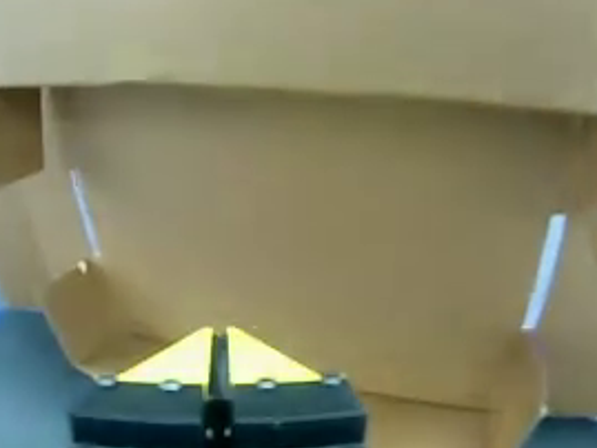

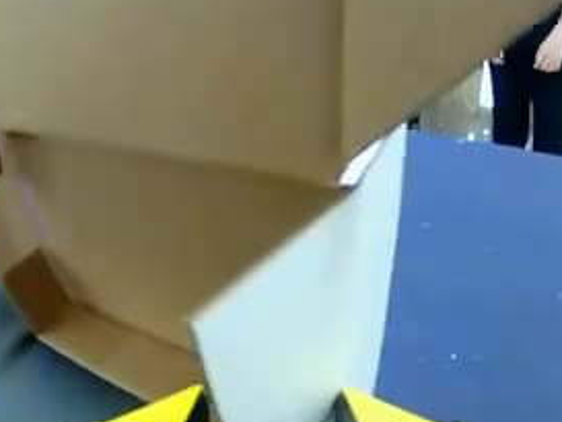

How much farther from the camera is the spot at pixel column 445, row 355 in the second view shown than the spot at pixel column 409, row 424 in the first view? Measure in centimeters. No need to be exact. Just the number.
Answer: 4
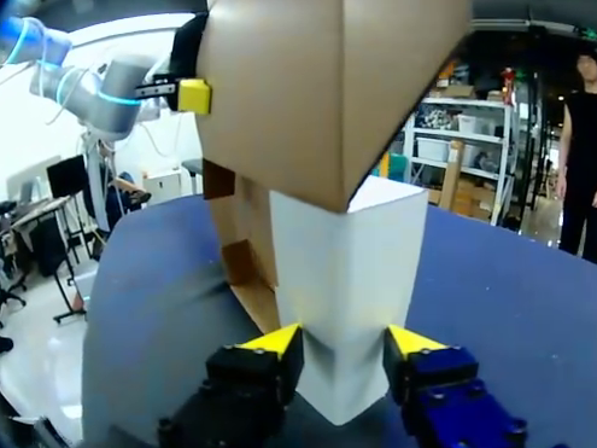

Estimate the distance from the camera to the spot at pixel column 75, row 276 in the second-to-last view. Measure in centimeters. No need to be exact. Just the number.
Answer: 23
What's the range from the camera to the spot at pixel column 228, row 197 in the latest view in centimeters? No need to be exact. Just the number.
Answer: 26
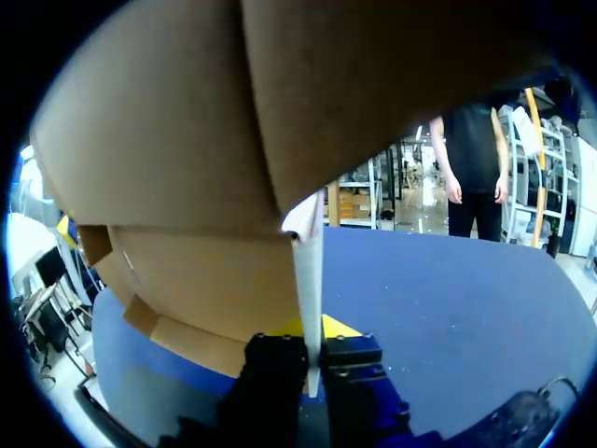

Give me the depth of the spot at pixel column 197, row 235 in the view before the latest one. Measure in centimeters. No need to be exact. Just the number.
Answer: 43
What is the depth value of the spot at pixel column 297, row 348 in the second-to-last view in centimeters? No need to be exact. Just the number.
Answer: 10
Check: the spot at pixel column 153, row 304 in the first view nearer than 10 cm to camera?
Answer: no
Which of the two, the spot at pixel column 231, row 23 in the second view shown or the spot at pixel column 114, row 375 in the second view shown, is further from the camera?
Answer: spot at pixel column 114, row 375 in the second view shown
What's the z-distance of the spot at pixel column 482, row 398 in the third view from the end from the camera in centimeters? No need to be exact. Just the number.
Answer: 18
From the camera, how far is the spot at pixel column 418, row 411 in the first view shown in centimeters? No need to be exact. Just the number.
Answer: 18
